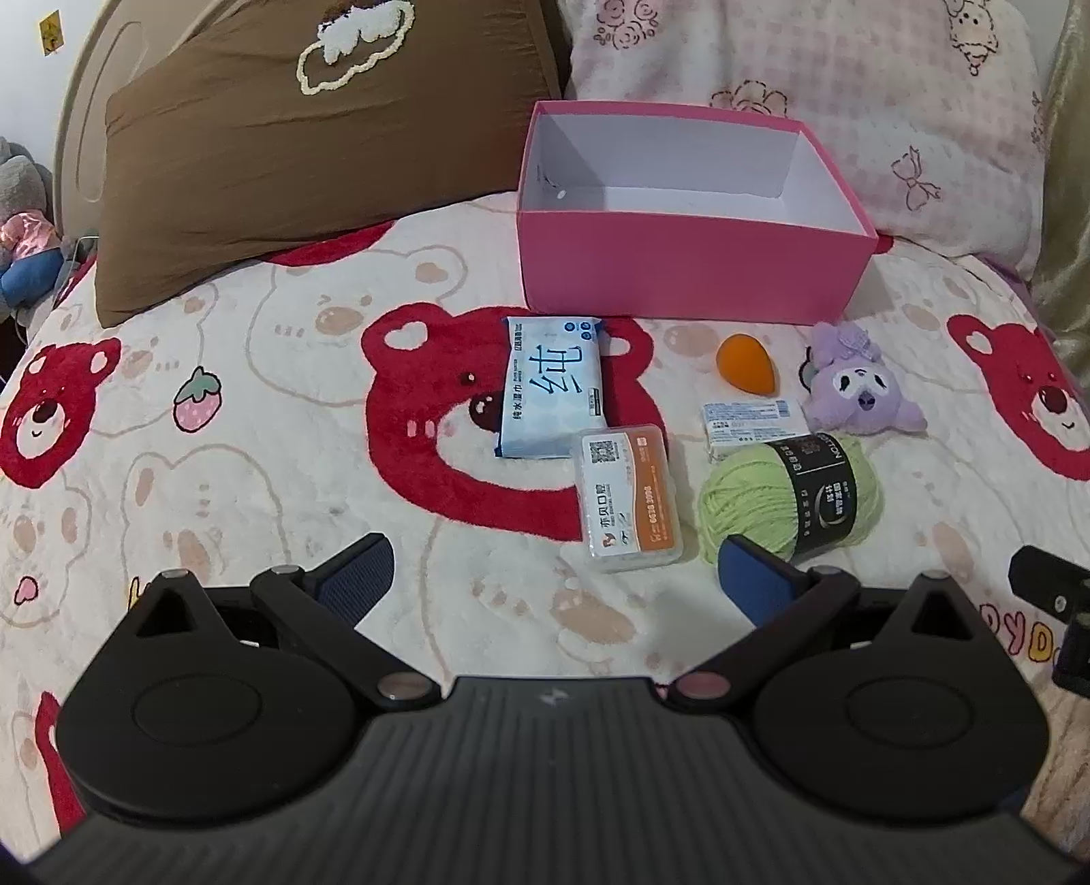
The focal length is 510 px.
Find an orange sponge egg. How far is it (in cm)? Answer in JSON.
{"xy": [744, 363], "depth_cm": 36.7}
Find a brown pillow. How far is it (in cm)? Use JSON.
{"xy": [306, 143], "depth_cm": 43.8}
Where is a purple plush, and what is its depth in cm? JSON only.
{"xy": [858, 388], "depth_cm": 33.9}
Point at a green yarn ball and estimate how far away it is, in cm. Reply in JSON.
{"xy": [790, 500], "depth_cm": 25.9}
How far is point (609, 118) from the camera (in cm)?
45.0
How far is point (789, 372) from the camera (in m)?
0.391
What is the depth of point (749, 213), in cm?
50.0
